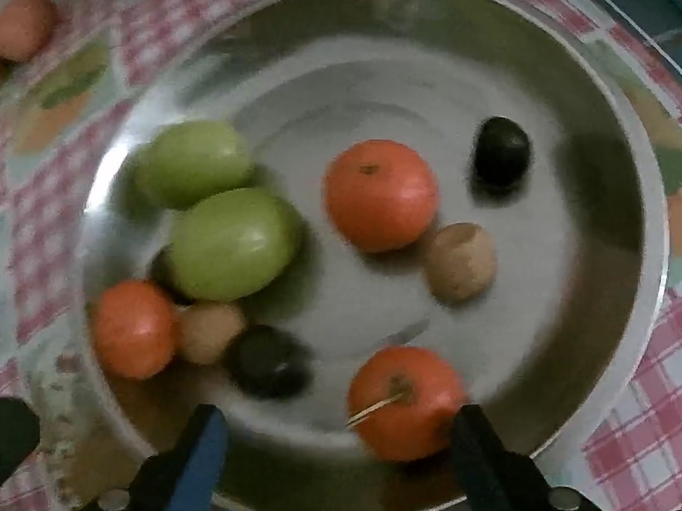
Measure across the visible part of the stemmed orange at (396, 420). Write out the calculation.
Physical span ~ 3.7 cm
Endpoints: (379, 460), (427, 349)
Span in pixels = sqrt((427 - 379)**2 + (460 - 349)**2) = 121 px
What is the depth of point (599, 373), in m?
0.107
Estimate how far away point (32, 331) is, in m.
0.215
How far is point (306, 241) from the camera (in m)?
0.177
